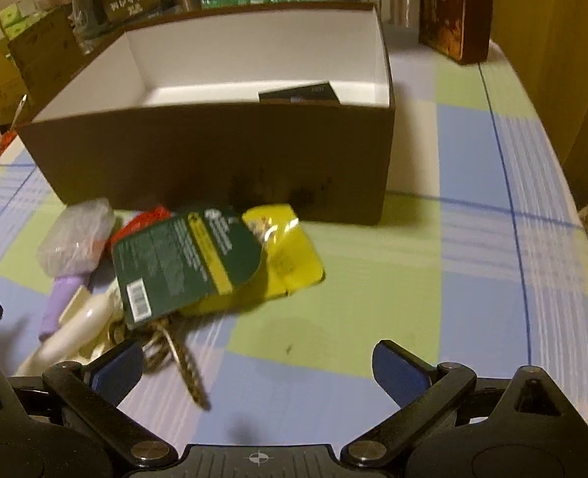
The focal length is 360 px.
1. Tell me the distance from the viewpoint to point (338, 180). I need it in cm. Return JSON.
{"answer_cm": 27.3}
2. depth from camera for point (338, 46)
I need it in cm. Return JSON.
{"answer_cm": 41.2}
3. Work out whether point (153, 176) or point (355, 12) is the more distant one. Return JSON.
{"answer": "point (355, 12)"}
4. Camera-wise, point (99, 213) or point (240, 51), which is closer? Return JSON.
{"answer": "point (99, 213)"}
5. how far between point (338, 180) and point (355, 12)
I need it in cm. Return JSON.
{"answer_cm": 24.7}
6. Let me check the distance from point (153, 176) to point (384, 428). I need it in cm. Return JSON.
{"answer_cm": 28.8}
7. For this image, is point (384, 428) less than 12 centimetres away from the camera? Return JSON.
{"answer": true}
